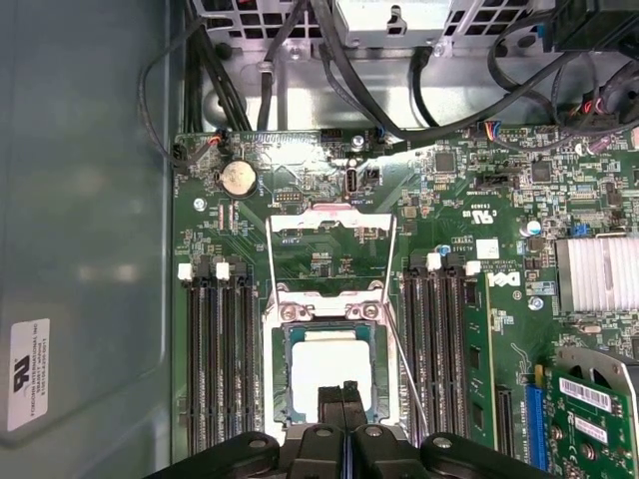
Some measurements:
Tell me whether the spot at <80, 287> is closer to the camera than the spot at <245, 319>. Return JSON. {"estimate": true}
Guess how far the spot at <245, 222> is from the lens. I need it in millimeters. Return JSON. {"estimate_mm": 233}
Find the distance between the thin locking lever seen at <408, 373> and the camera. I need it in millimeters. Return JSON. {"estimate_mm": 223}
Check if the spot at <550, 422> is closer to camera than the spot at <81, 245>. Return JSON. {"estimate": false}
